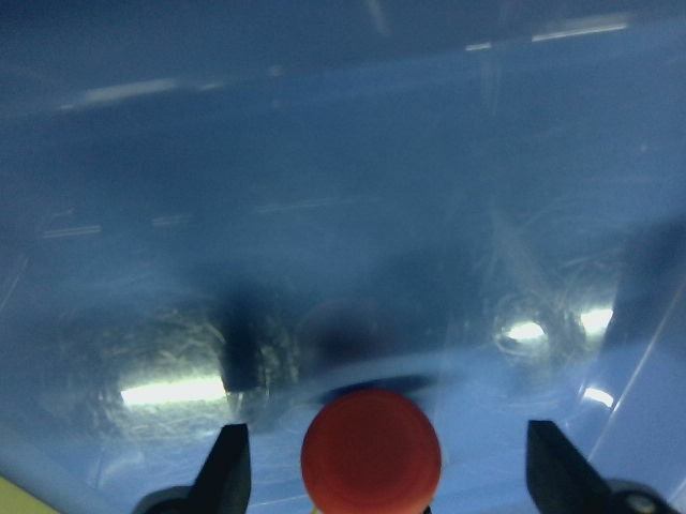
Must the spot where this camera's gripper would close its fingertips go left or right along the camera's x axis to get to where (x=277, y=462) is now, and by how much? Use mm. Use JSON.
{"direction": "left", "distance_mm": 36}

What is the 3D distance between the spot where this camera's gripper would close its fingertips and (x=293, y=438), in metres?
0.030

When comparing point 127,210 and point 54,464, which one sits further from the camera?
point 54,464

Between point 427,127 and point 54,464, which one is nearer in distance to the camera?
point 427,127

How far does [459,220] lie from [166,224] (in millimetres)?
64

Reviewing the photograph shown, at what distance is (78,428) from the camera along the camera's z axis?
0.142m

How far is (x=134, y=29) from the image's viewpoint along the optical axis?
0.077 meters

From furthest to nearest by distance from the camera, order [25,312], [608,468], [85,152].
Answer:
[608,468] > [25,312] > [85,152]

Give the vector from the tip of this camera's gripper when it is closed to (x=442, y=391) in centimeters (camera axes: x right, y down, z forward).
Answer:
(1.9, -1.5, 0.0)

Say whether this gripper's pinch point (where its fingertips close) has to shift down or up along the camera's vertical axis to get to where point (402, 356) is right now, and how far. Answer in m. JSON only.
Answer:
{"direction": "up", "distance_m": 0.029}

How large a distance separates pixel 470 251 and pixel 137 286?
0.255 ft

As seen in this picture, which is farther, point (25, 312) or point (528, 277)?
point (528, 277)

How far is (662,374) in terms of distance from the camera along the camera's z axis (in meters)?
0.161

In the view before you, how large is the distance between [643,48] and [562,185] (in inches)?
1.21

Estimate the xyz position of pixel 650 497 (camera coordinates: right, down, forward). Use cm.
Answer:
(6.3, 4.9, 10.2)

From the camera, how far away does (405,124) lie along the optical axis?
96mm

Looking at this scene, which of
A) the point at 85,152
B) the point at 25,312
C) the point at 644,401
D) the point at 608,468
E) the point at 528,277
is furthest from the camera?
the point at 608,468

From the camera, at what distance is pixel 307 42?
0.272 ft

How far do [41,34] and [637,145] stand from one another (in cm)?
11.5

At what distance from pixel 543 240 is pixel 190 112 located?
0.087 meters

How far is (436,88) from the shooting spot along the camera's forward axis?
92 millimetres

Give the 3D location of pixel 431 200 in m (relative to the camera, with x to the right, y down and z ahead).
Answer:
(0.019, -0.013, 0.109)

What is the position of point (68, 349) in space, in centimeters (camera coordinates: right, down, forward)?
(-6.7, 2.2, 12.1)

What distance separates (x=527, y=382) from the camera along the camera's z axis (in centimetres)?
16.6

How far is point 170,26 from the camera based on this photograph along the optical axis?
0.078m

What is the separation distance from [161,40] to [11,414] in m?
0.112

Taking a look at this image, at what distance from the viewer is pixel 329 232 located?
110 mm
